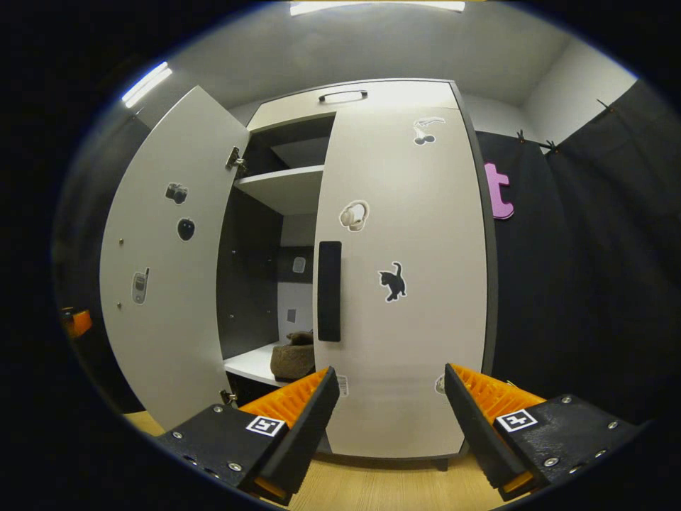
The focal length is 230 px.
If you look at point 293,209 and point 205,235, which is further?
point 293,209

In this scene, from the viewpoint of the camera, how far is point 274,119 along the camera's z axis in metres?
0.478

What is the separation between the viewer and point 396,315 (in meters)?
0.304

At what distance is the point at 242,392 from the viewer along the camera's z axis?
0.450 m

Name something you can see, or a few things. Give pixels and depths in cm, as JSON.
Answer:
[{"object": "shoe cabinet", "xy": [350, 96], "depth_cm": 43.1}]

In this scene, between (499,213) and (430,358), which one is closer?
(430,358)

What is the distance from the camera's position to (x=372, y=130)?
37.9 cm

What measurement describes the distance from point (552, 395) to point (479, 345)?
0.822 meters

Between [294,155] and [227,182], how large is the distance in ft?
0.906

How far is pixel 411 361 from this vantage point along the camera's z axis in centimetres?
28.6

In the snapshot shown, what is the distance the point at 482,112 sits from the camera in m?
1.281

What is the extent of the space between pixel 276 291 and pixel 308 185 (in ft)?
1.264

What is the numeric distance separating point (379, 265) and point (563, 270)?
33.05 inches

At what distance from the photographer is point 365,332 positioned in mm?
311

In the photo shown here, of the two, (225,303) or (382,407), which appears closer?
(382,407)

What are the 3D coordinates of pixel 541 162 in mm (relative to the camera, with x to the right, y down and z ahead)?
(943, -548, 690)

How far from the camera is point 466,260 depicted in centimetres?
29.0

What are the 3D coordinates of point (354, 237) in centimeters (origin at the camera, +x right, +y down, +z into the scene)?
(2.0, -3.1, 34.1)
